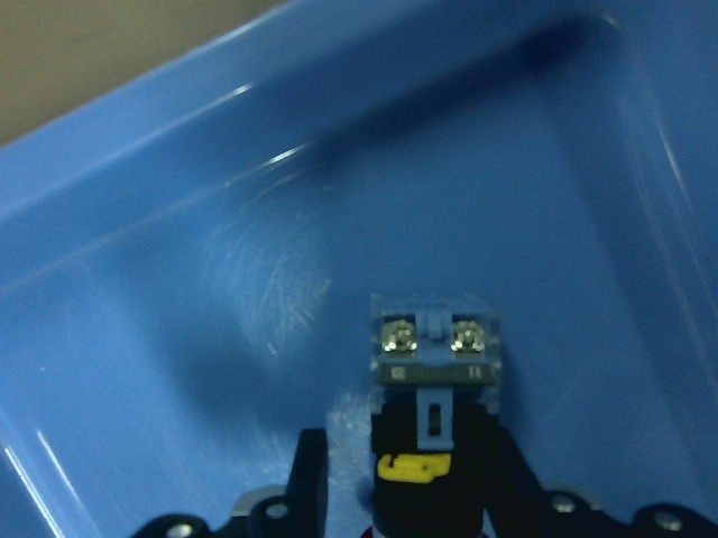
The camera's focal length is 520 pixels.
[INFO] the surface at [127, 110] depth estimate: 12.8 cm
[INFO] extra depth of the surface at [567, 411] over the surface at [458, 399]: 3.3 cm
[INFO] the surface at [252, 294] depth value: 15.1 cm
[INFO] measured depth of the surface at [497, 22]: 13.3 cm
[INFO] camera depth of the surface at [51, 248]: 14.6 cm
